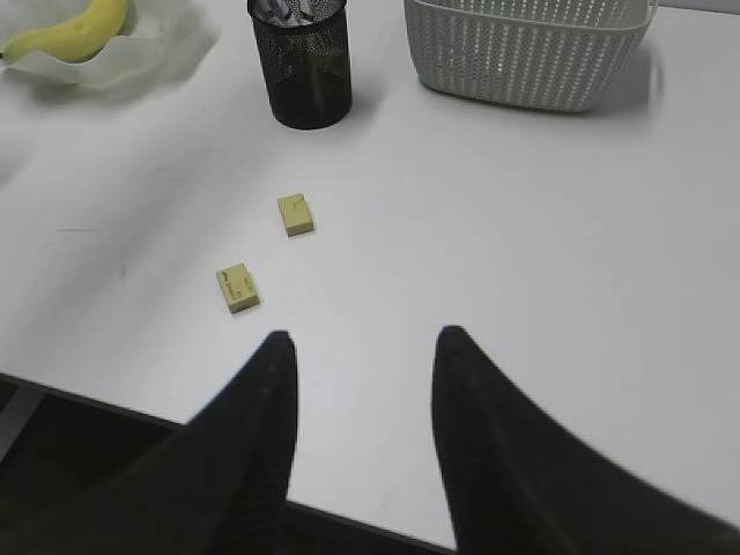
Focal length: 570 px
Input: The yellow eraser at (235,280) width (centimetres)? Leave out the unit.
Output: 2.0
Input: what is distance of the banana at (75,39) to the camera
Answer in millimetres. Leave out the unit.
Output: 529
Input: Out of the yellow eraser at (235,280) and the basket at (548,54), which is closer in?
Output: yellow eraser
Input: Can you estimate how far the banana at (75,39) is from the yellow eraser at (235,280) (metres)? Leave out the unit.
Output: 0.314
